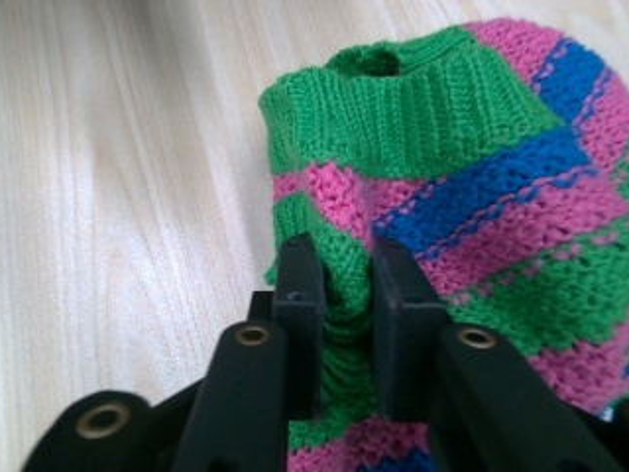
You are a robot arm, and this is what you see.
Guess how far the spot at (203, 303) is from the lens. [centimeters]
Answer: Roughly 13.8 centimeters.
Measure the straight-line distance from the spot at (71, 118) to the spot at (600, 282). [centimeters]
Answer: Around 17.8 centimeters.
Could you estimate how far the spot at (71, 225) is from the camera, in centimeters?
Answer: 14.8 centimeters or so.
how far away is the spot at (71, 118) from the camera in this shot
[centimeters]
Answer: About 16.1 centimeters.
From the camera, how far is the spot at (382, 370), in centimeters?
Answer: It's roughly 7.9 centimeters from the lens.
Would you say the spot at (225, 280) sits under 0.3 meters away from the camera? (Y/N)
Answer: Y
